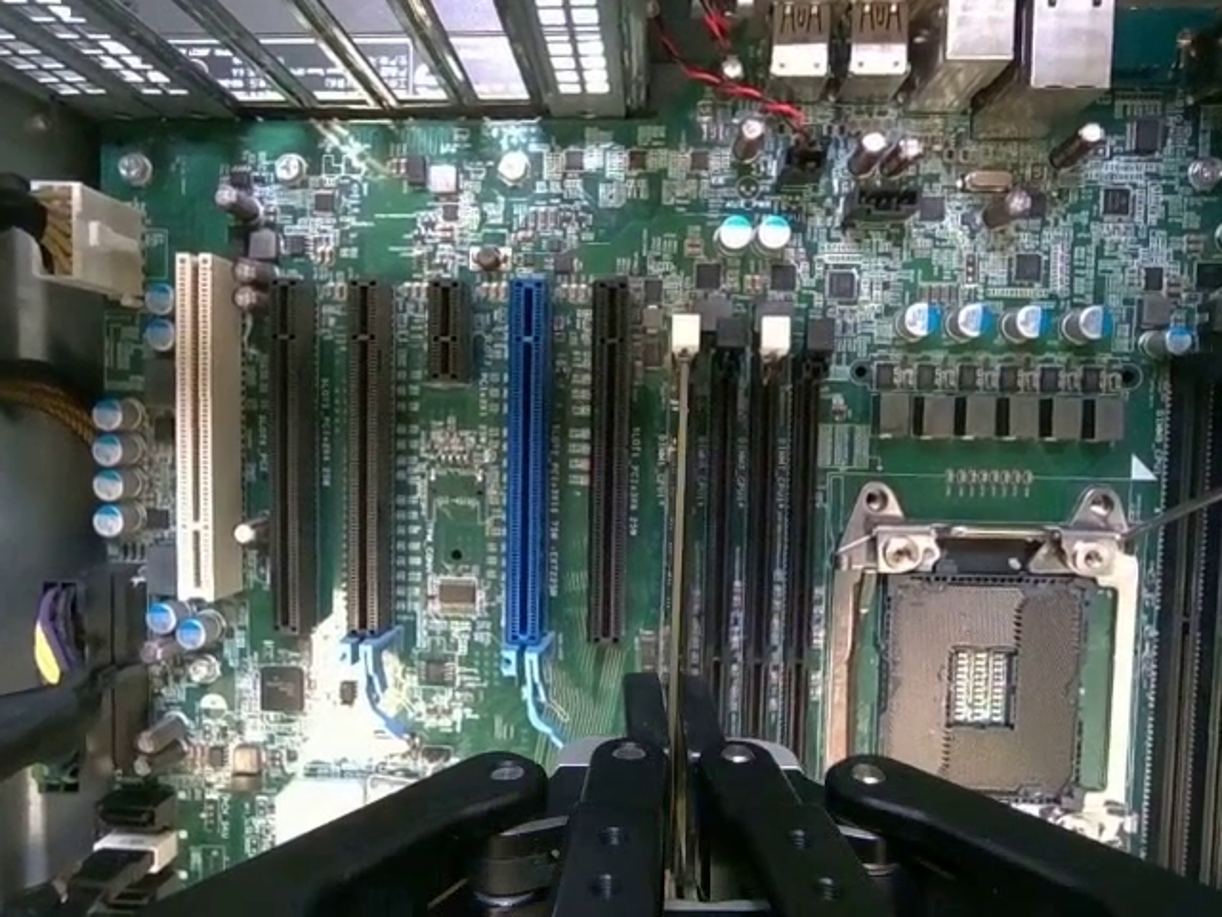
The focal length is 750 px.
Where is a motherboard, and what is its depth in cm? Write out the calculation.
Pixel: (527, 411)
Edge pixels: (139, 496), (1166, 465)
Size in the image = √((1166 − 139)² + (496 − 465)²) = 1027 px
True size ≈ 26.4 cm
Distance from the camera = focal length × true size ÷ size in the image = 750 × 26.4 ÷ 1027 = 19.3 cm
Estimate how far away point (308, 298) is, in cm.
19.2
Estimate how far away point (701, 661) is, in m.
0.192
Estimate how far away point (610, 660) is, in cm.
19.6
